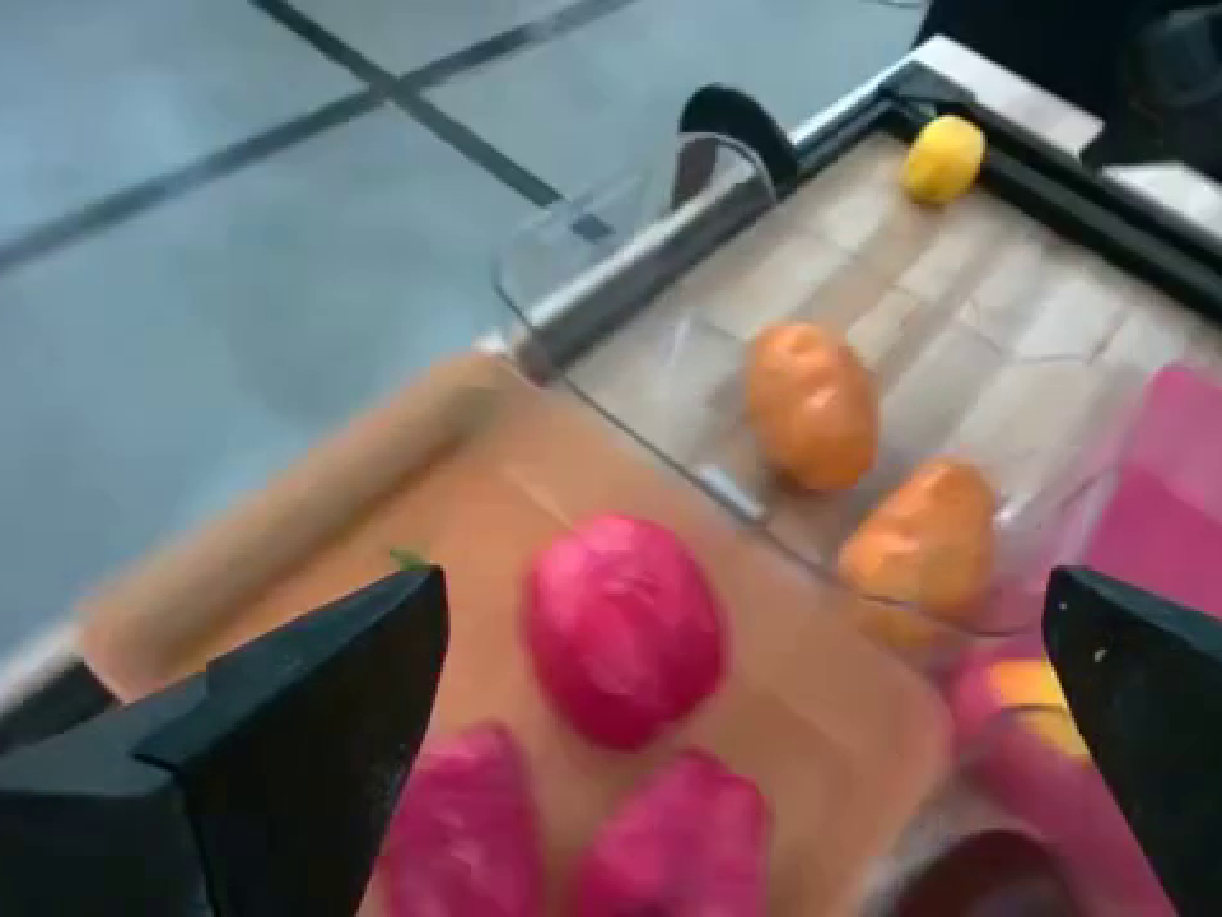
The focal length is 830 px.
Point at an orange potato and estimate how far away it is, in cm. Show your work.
Location: (813, 406)
Opposite edges: (812, 327), (812, 490)
Span in pixels = 490 − 327 = 163 px
True span ≈ 8.1 cm
Distance from the camera = focal length × true span ÷ span in pixels = 830 × 8.1 ÷ 163 = 41.2 cm
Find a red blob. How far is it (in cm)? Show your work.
Location: (627, 632)
Opposite edges: (561, 537), (681, 718)
Span in pixels = √((681 − 561)² + (718 − 537)²) = 217 px
True span ≈ 8.0 cm
Distance from the camera = focal length × true span ÷ span in pixels = 830 × 8.0 ÷ 217 = 30.6 cm
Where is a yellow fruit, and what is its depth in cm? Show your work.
Location: (948, 149)
Opposite edges: (926, 202), (961, 120)
Span in pixels = √((961 − 926)² + (202 − 120)²) = 89 px
True span ≈ 5.9 cm
Distance from the camera = focal length × true span ÷ span in pixels = 830 × 5.9 ÷ 89 = 55.0 cm
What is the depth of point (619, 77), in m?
2.180
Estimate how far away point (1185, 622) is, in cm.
8.6
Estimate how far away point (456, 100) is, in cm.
200.1
